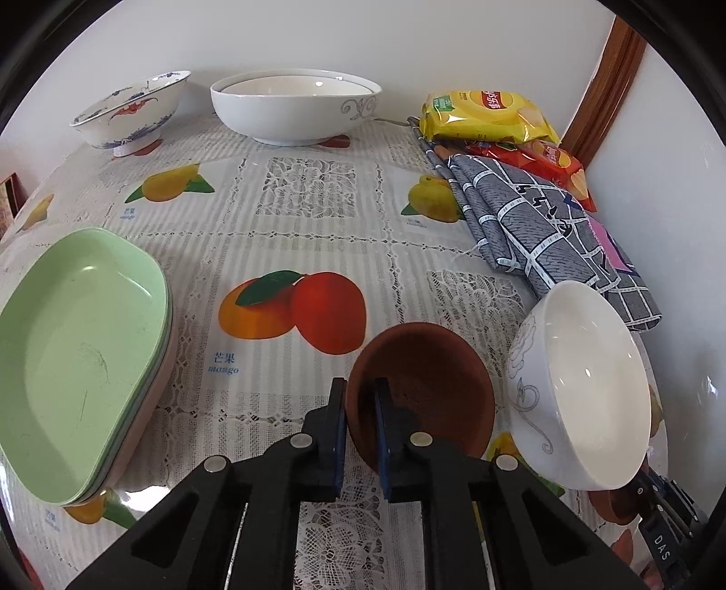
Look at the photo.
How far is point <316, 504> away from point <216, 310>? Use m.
0.113
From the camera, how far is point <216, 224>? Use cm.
17.5
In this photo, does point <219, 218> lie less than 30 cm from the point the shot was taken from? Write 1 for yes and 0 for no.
1
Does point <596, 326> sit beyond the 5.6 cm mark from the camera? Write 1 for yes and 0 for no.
1
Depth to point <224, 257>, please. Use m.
0.162
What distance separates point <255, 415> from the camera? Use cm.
12.0
